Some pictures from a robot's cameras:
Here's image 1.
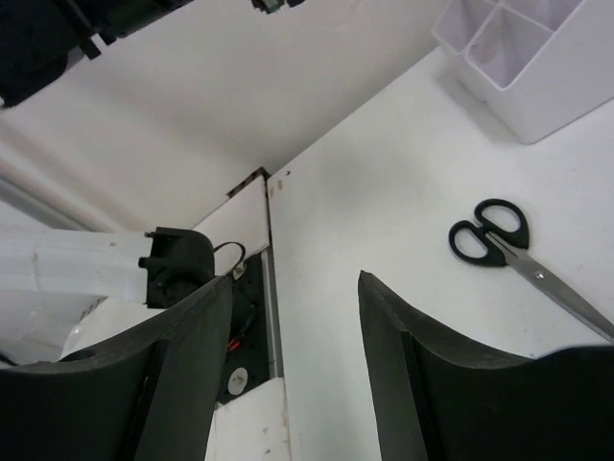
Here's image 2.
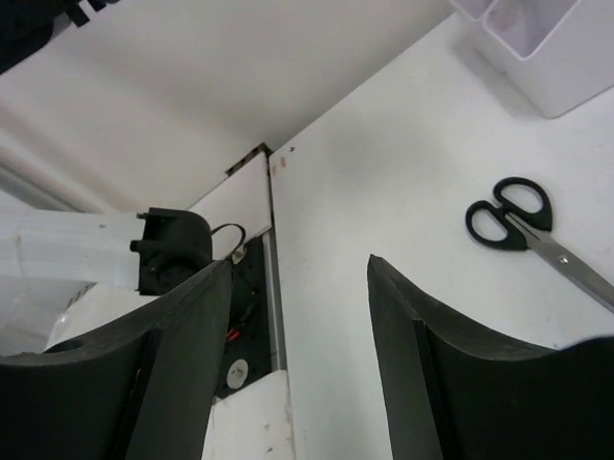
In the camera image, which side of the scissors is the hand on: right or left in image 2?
Left

